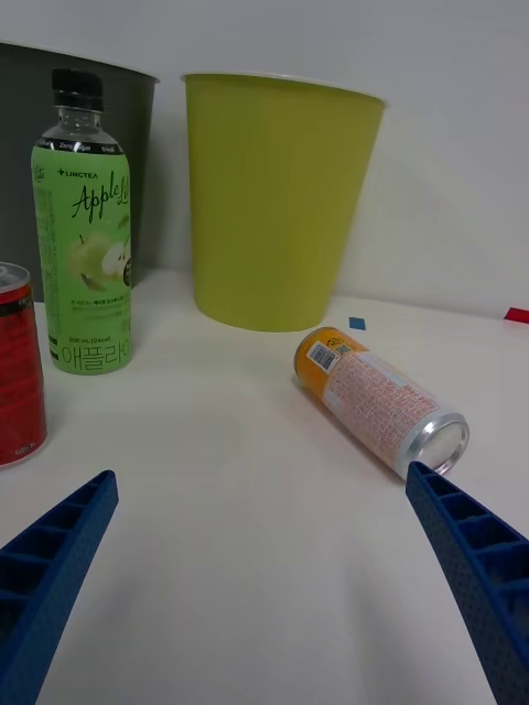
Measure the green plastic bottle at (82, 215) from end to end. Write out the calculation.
True span ~ 20.3 cm
Edge pixels: (75, 71), (90, 373)
Span in the image = sqrt((90 - 75)**2 + (373 - 71)**2) = 302 px
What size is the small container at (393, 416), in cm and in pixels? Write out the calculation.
True span ~ 13.8 cm
Edge pixels: (296, 350), (454, 462)
Span in the image = sqrt((454 - 296)**2 + (462 - 350)**2) = 194 px
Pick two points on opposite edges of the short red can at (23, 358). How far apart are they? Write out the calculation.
True span ~ 10.6 cm
Edge pixels: (23, 269), (23, 458)
Span in the image = 458 - 269 = 189 px
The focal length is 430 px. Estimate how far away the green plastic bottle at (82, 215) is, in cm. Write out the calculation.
Depth = focal length * true span / span in the image = 430 * 20.3 / 302 = 28.9 cm
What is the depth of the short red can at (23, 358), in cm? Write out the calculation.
Depth = focal length * true span / span in the image = 430 * 10.6 / 189 = 24.1 cm
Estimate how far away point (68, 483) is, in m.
0.238
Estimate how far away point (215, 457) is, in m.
0.272
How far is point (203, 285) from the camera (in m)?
0.468
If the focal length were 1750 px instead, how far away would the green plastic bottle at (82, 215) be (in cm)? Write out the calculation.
Depth = focal length * true span / span in the image = 1750 * 20.3 / 302 = 117.6 cm
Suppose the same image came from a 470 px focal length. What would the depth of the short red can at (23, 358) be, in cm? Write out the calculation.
Depth = focal length * true span / span in the image = 470 * 10.6 / 189 = 26.4 cm
